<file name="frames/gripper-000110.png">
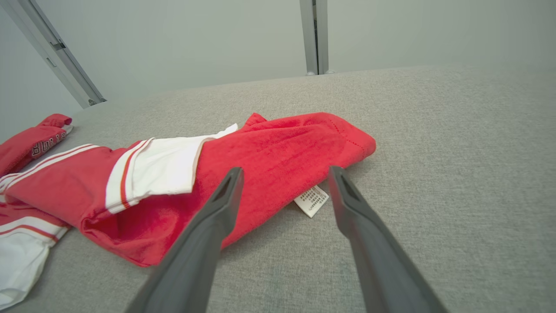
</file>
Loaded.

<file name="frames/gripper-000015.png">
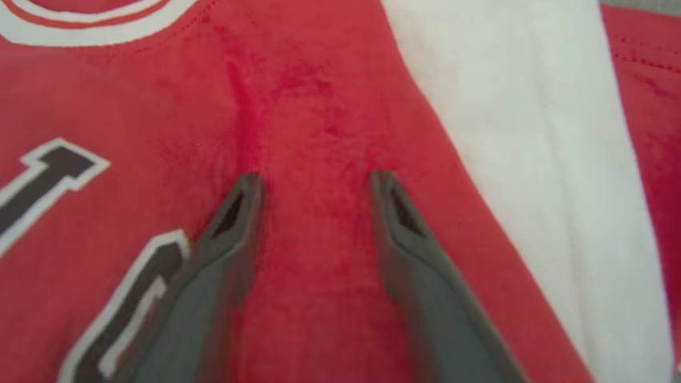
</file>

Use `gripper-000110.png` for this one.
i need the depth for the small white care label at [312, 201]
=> 18.2 cm
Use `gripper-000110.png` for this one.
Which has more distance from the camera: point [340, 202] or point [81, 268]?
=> Point [81, 268]
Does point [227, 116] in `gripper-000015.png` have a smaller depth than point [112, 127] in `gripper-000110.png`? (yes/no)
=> Yes
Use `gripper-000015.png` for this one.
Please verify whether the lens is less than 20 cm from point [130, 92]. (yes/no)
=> Yes
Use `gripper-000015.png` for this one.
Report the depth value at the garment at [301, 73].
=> 11.7 cm
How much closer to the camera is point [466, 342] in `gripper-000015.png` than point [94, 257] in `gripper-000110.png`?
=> 11.6 cm
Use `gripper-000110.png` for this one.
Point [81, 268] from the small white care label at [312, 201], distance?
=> 21.7 cm
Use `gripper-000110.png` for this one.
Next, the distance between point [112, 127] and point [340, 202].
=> 43.1 cm
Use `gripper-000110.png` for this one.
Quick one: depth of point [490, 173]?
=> 17.5 cm
